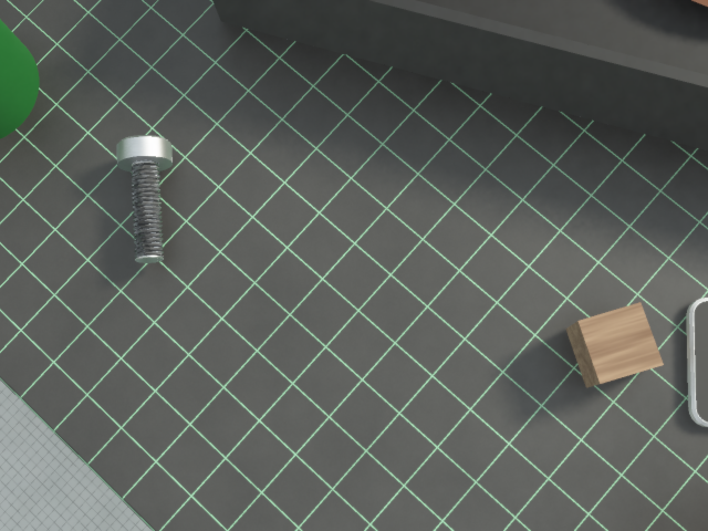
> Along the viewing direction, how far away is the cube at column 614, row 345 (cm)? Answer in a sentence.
Its depth is about 46.3 cm.
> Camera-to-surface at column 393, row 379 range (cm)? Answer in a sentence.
I'd say 49.7 cm.
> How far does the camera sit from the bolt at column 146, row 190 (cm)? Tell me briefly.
Estimated at 50.0 cm.
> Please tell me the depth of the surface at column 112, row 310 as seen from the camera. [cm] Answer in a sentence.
Its depth is about 51.1 cm.
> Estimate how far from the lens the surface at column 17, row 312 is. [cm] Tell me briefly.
Approximately 51.3 cm.
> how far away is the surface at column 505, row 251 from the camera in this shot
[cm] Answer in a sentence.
It's roughly 50.8 cm from the lens.
